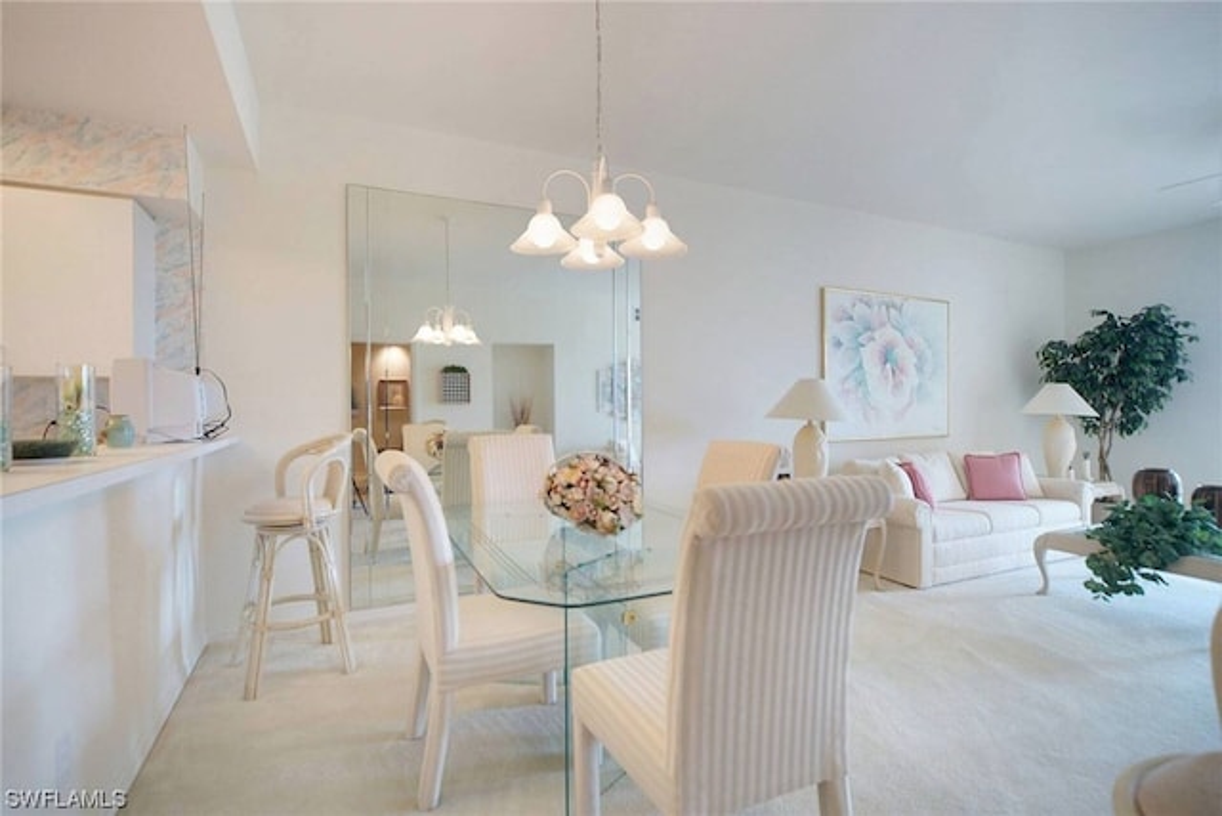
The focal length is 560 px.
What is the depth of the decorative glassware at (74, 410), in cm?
158.5
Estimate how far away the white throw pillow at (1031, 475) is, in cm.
449.6
